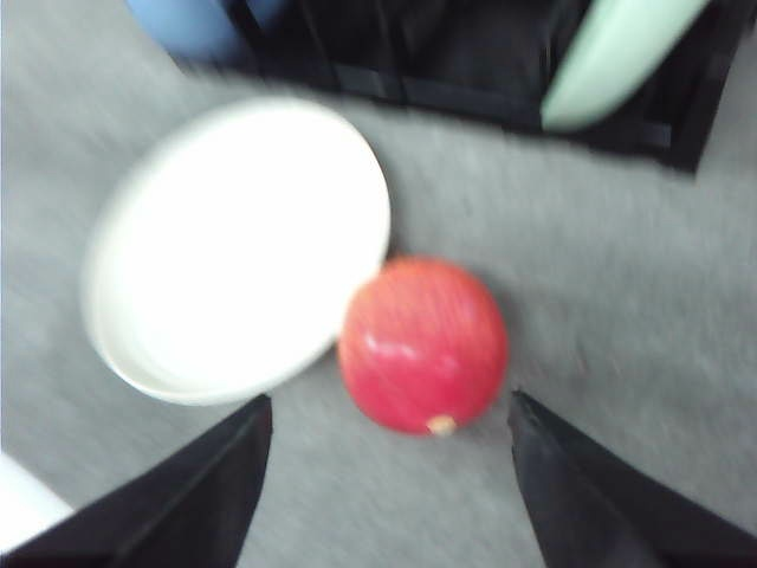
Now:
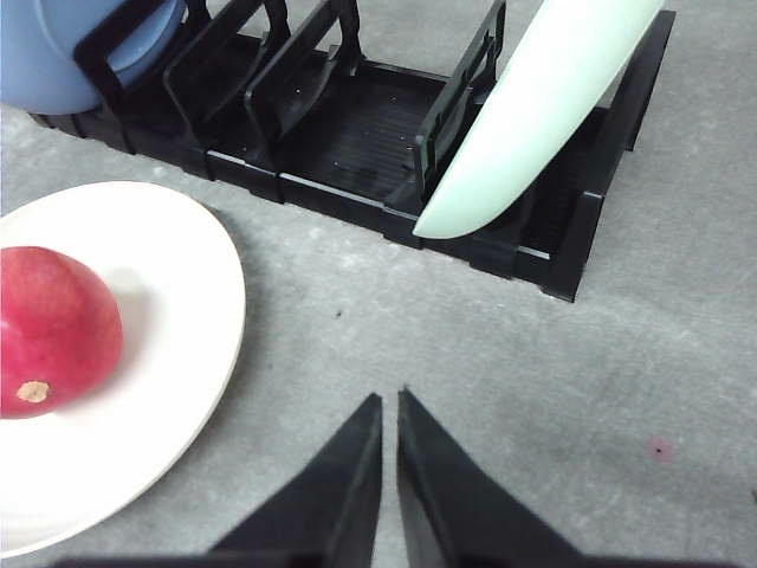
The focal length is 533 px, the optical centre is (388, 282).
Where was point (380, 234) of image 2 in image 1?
[500, 135]
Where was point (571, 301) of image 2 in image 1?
[693, 175]
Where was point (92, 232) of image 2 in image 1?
[247, 159]
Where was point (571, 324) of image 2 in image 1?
[693, 197]
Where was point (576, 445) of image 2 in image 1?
[700, 301]
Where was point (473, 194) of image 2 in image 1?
[605, 70]
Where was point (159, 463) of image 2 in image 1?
[336, 332]
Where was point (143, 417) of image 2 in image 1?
[314, 302]
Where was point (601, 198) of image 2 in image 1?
[724, 65]
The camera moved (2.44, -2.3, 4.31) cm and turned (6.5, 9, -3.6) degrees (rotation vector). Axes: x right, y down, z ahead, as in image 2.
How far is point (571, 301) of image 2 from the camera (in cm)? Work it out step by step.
Match in image 1: (693, 175)
Lens distortion: small
Corrected for the turn = (693, 175) rotated by (-6.5, -9, 3.6) degrees = (591, 257)
Parallax in y = 257 - 301 = -44 px
Pixels from centre = 257 - 282 = -25 px
Depth = (focal length * move down - pixels from centre * move ahead) / parallax = (533 * (-2.3) - (-25) * 4.31) / (-44) = (-1225.9 - (-107.75)) / (-44) = -1118.15 / (-44) = 25.4 cm
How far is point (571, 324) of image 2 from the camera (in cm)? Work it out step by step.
Match in image 1: (693, 197)
Lens distortion: small
Corrected for the turn = (693, 197) rotated by (-6.5, -9, 3.6) degrees = (590, 277)
Parallax in y = 277 - 324 = -47 px
Pixels from centre = 277 - 282 = -5 px
Depth = (focal length * move down - pixels from centre * move ahead) / parallax = (533 * (-2.3) - (-5) * 4.31) / (-47) = (-1225.9 - (-21.55)) / (-47) = -1204.35 / (-47) = 25.6 cm
